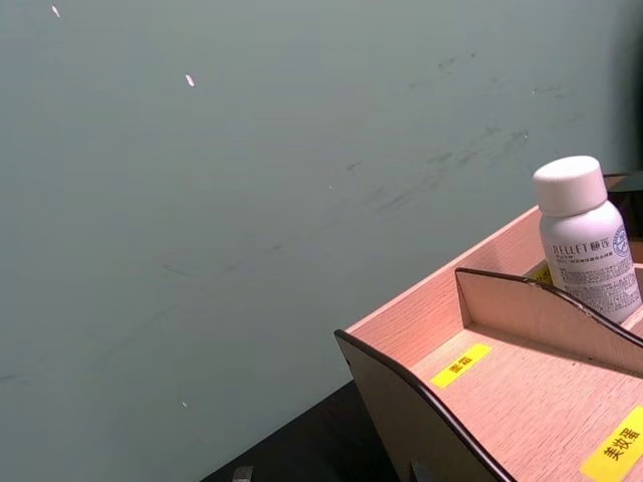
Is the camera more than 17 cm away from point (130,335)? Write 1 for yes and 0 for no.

1

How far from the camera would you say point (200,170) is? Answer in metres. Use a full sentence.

Along the camera's viewing axis, point (200,170) is 0.367 m out.

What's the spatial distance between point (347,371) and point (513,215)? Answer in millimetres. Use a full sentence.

The direct distance between point (347,371) and point (513,215) works out to 288 mm.

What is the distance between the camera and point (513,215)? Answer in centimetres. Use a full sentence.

The camera is separated from point (513,215) by 50.7 cm.

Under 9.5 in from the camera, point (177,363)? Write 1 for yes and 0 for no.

0

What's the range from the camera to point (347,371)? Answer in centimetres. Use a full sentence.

The distance from the camera to point (347,371) is 45.7 cm.

